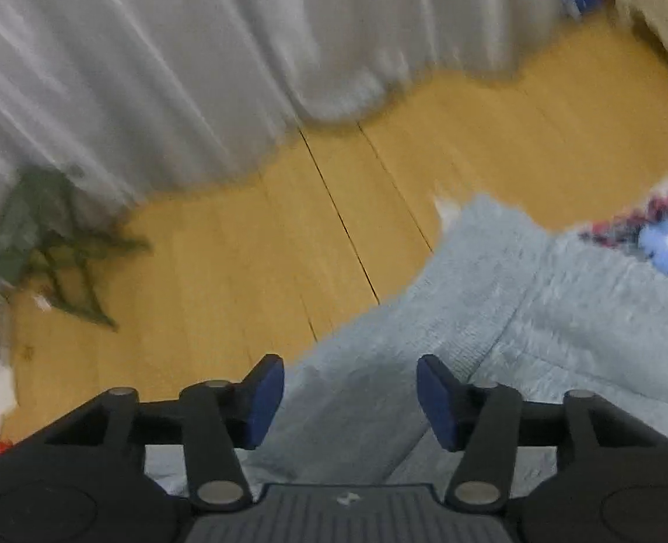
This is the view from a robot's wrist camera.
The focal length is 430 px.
the point at x=372, y=140 distance from lens - 38.7in
point-to-point distance the point at x=290, y=187–the point at x=654, y=37 - 43.3in
distance between the point at x=568, y=128 and the point at x=369, y=157 - 18.5in
depth of the point at x=568, y=128 - 32.9in
nearer the camera, the point at x=369, y=157 or the point at x=83, y=450 - the point at x=83, y=450
distance between the point at x=258, y=25 and the point at x=372, y=140 - 14.8in
camera range to the point at x=290, y=187 - 39.0in
the point at x=258, y=25 depth value - 31.2in
